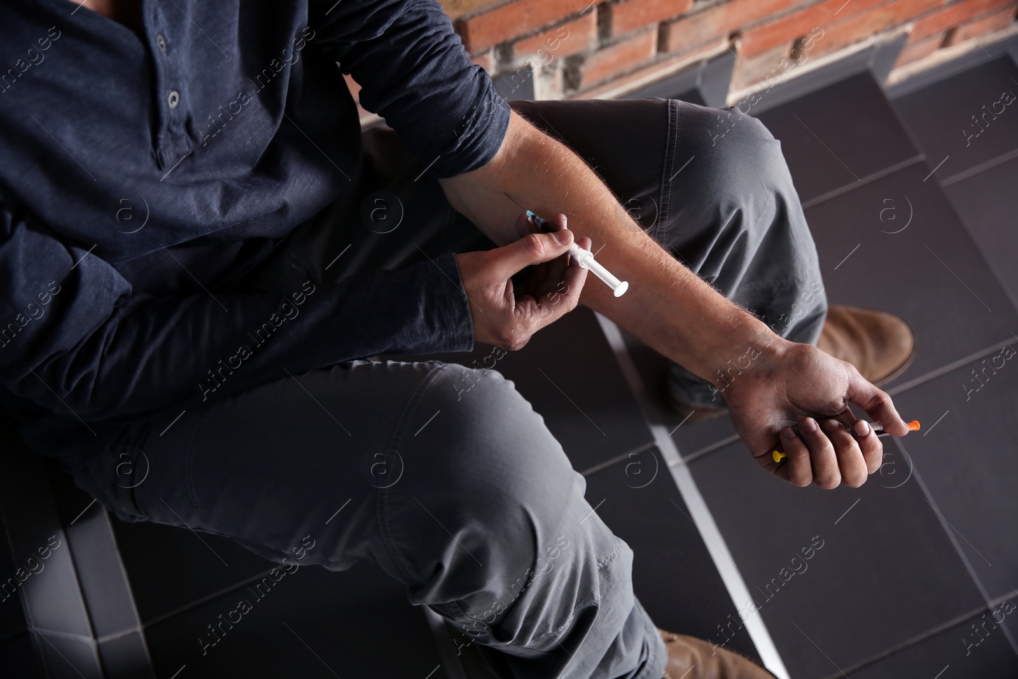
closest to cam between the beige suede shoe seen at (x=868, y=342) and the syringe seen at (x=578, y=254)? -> Weighing the beige suede shoe seen at (x=868, y=342) against the syringe seen at (x=578, y=254) for camera distance, the nearer is the syringe.
